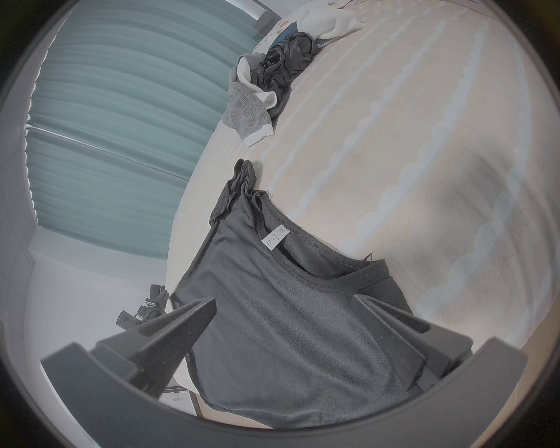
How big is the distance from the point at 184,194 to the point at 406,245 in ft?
4.691

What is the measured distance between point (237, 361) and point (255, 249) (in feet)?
0.601

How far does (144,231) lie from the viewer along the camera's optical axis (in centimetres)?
170.8

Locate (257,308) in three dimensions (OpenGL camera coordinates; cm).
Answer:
(-2.8, -10.8, -17.8)

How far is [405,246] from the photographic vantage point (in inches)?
3.61

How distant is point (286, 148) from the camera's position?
0.753ft

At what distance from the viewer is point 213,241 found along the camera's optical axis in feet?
1.129

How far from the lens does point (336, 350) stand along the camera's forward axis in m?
0.098

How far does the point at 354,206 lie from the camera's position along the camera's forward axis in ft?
0.426

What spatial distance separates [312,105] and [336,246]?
23.0 centimetres

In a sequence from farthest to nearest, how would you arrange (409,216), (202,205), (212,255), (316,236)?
1. (202,205)
2. (212,255)
3. (316,236)
4. (409,216)

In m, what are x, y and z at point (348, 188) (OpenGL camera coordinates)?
(0.067, 0.034, -0.138)

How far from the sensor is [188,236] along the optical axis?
1.946ft

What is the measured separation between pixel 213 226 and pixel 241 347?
0.256m

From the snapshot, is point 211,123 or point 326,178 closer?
point 326,178

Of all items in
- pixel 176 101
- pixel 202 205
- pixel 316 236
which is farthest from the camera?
pixel 176 101

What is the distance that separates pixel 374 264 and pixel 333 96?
0.777ft

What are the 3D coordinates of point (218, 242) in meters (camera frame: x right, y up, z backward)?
(-0.132, -0.039, -0.314)

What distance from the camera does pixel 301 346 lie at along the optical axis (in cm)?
12.1

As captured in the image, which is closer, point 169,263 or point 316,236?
point 316,236

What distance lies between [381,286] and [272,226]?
0.462 ft

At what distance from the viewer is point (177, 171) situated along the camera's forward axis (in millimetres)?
1398

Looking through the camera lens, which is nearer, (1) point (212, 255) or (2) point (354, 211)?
(2) point (354, 211)
